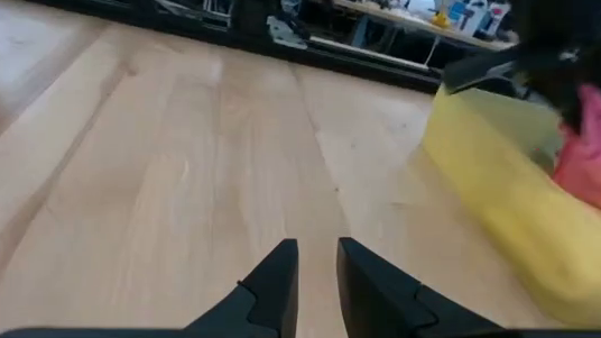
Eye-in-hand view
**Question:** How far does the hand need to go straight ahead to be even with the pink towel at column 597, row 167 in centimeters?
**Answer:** 17.8 centimeters

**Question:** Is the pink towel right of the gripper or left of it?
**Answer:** right

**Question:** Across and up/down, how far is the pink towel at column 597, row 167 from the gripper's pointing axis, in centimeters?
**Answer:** 24.0 centimeters right, then 2.8 centimeters down

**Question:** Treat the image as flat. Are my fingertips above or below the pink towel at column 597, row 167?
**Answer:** below

